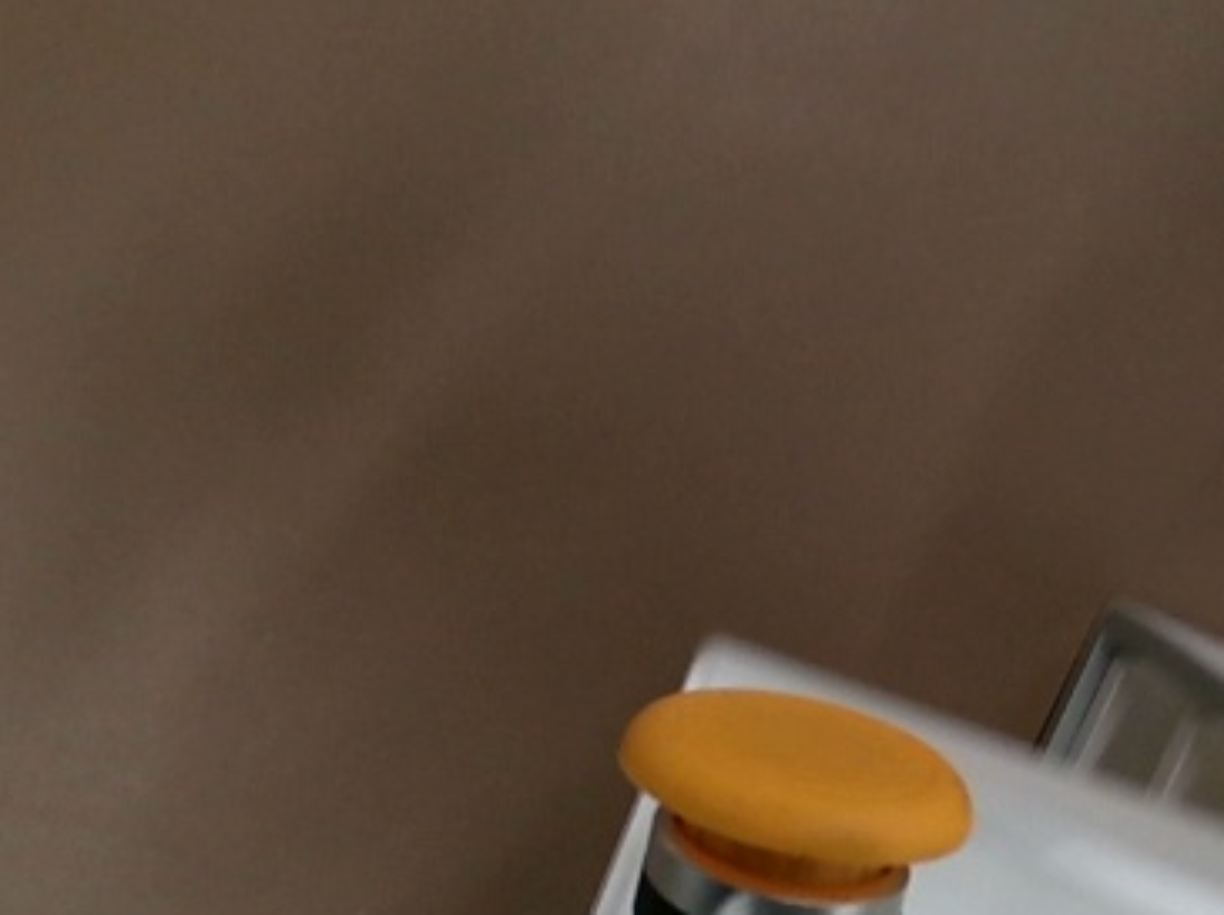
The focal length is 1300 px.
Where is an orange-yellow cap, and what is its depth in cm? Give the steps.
Position in the image: (796, 775)
Opposite edges: (621, 743), (970, 813)
Size in the image = √((970 - 621)² + (813 - 743)²) = 356 px
Actual size ≈ 3.9 cm
Distance from the camera = focal length · actual size / size in the image = 1300 · 3.9 / 356 = 14.2 cm
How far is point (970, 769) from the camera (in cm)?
25.1
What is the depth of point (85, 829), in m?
0.467
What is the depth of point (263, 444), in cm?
44.0
